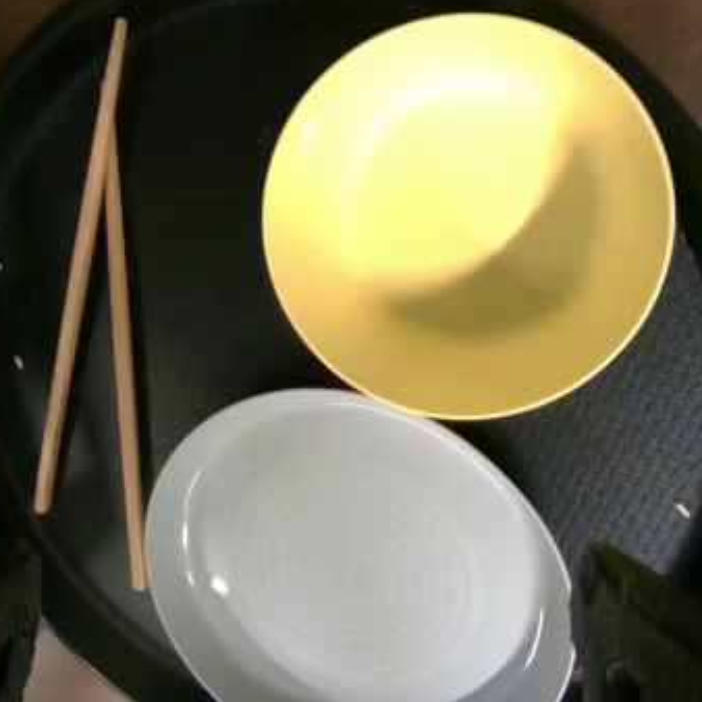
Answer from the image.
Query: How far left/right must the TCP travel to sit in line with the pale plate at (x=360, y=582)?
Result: 25 millimeters to the right
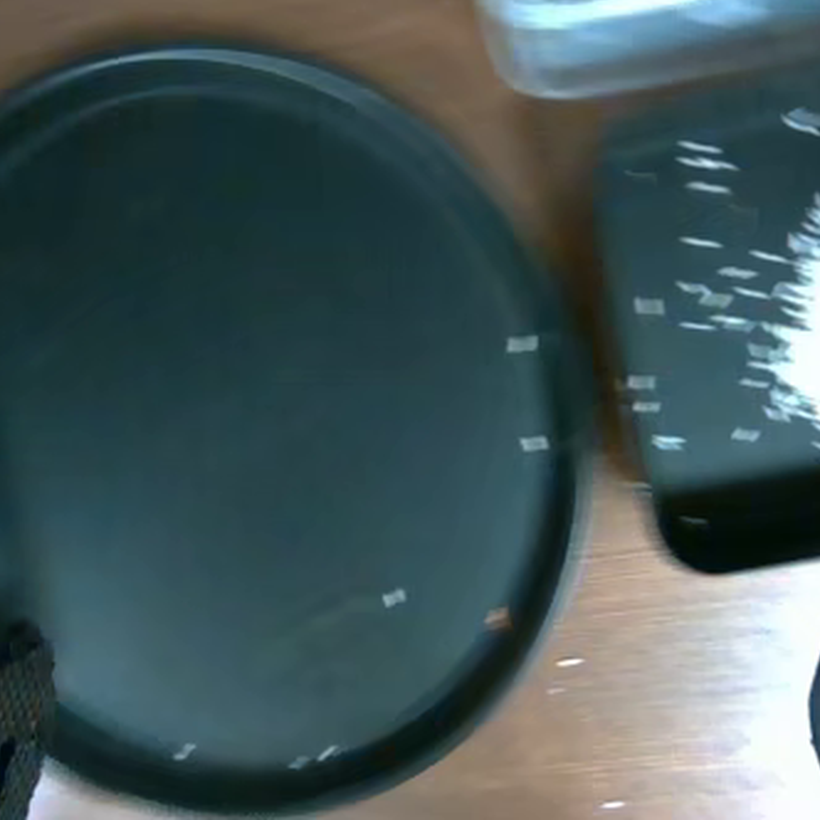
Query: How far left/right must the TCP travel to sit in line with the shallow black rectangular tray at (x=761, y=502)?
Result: 143 millimeters to the right
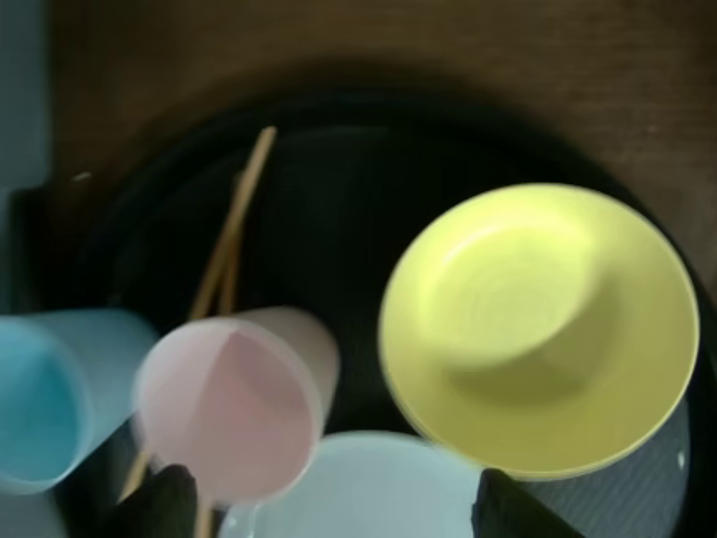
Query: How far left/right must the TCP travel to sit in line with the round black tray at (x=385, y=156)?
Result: 25 millimeters to the right
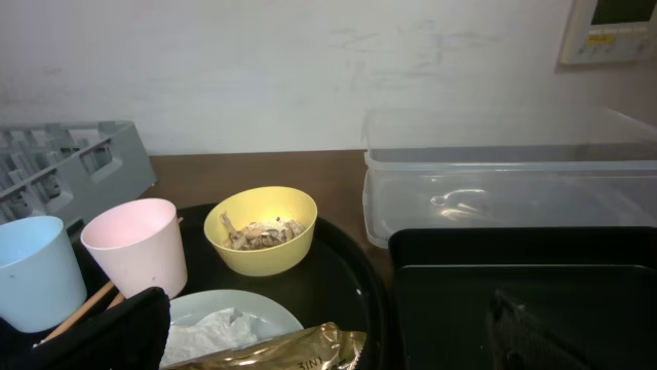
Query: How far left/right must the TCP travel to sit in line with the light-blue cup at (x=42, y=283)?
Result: 240 millimeters to the left
